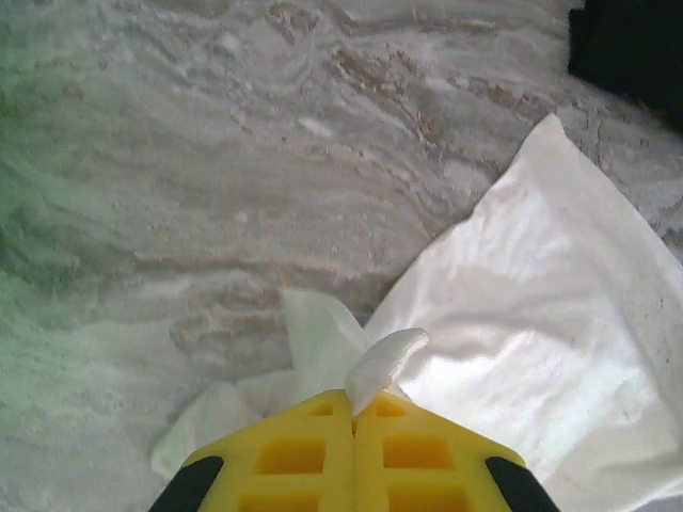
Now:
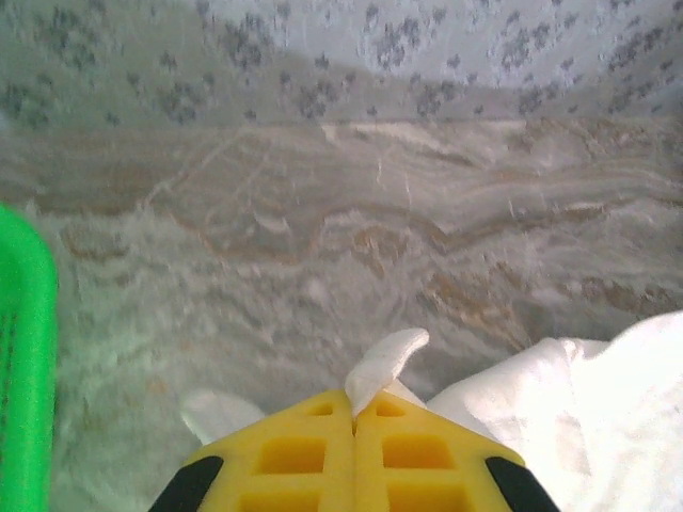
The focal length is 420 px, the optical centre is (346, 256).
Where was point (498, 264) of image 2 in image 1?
[398, 52]
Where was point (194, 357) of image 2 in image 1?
[112, 76]
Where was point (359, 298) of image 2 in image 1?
[269, 55]
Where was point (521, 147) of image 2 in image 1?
out of view
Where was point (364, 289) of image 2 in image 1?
[275, 50]
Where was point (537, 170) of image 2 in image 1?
out of view
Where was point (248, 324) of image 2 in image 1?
[164, 59]
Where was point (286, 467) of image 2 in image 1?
on the gripper
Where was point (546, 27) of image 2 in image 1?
out of view
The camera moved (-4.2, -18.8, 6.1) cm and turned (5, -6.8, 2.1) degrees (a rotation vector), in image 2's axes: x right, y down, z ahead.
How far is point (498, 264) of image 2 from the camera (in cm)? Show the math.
Match in image 1: (398, 52)
Lens distortion: small
Without the rotation = (398, 52) rotated by (-5, 6.8, -2.1) degrees = (440, 89)
Shift in y = 89 - 264 = -175 px
Pixels from centre = 89 - 256 = -167 px
Depth = (focal length * move down - pixels from centre * move ahead) / shift = (420 * (-18.8) - (-167) * 6.1) / (-175) = (-7896 - (-1018.7)) / (-175) = -6877.3 / (-175) = 39.3 cm
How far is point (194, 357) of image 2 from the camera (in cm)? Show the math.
Match in image 1: (112, 76)
Lens distortion: small
Without the rotation = (112, 76) rotated by (-5, 6.8, -2.1) degrees = (174, 133)
Shift in y = 133 - 357 = -224 px
Pixels from centre = 133 - 256 = -123 px
Depth = (focal length * move down - pixels from centre * move ahead) / shift = (420 * (-18.8) - (-123) * 6.1) / (-224) = (-7896 - (-750.3)) / (-224) = -7145.7 / (-224) = 31.9 cm
